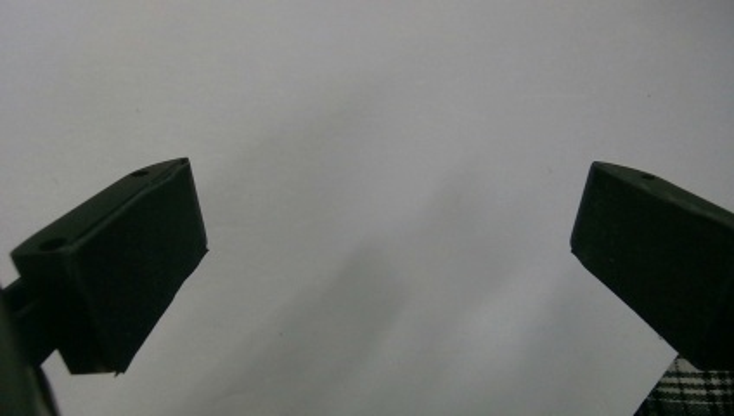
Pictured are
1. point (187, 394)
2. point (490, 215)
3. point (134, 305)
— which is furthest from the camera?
point (490, 215)

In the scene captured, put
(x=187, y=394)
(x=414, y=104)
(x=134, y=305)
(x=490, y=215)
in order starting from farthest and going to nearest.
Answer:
(x=414, y=104)
(x=490, y=215)
(x=187, y=394)
(x=134, y=305)

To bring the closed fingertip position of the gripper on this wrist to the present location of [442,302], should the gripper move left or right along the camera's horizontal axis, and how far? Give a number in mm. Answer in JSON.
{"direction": "right", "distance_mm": 24}

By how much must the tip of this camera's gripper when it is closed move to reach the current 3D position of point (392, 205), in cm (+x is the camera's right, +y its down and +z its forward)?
(0.6, 0.3, 5.2)

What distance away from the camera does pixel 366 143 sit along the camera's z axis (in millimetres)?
172

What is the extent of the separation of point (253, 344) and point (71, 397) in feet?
0.21

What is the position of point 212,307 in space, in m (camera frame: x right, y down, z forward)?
(-0.059, 0.038, 0.143)

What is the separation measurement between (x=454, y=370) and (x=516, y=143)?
10.2 centimetres

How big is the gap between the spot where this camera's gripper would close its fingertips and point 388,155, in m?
0.07

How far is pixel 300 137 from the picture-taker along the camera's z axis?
0.571 feet

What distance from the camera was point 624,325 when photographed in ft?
0.45

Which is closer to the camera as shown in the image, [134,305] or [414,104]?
[134,305]

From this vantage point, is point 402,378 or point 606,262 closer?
point 606,262

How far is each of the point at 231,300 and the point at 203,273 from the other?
17 mm

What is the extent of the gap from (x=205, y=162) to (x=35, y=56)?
0.12 metres

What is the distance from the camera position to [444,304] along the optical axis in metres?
0.14

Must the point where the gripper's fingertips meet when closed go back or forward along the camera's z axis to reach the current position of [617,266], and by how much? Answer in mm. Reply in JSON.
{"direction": "back", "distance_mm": 28}

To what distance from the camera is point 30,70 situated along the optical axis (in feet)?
0.63

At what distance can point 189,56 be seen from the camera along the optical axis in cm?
19.6

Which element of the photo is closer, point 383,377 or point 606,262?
point 606,262

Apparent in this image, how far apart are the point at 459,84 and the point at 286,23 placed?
100mm

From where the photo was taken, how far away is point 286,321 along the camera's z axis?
14.1cm

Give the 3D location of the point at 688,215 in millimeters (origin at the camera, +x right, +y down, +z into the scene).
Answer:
(54, 1, 63)

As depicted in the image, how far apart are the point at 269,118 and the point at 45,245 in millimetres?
131

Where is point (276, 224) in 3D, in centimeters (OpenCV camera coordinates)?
(-3.8, 0.7, 15.7)

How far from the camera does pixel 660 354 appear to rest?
13.4 centimetres

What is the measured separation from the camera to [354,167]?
0.549 ft
